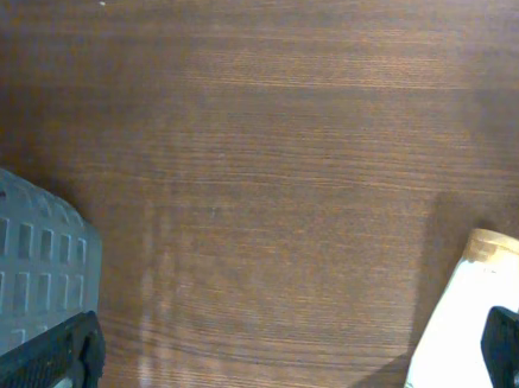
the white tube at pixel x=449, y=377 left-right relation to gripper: right
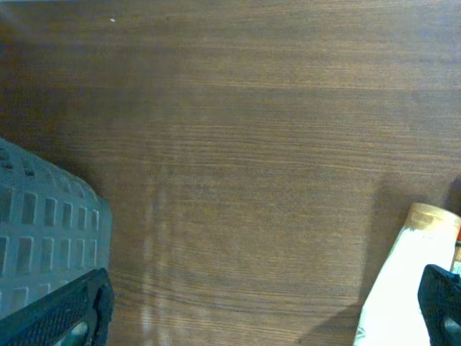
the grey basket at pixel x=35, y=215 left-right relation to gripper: left
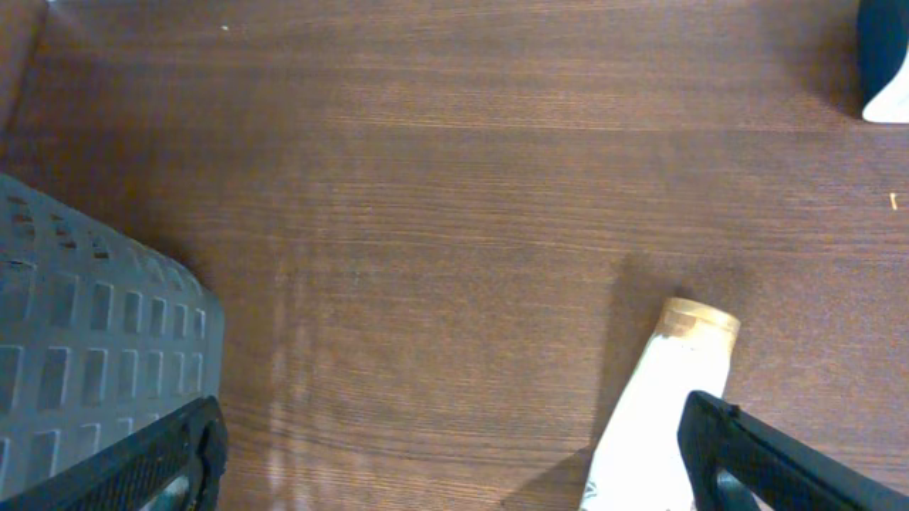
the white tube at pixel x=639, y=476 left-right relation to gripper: right
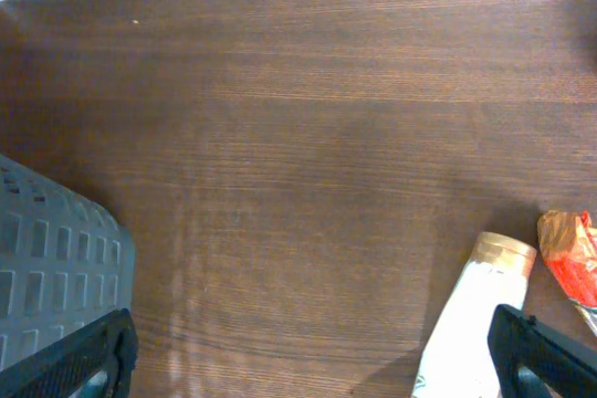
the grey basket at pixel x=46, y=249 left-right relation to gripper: left
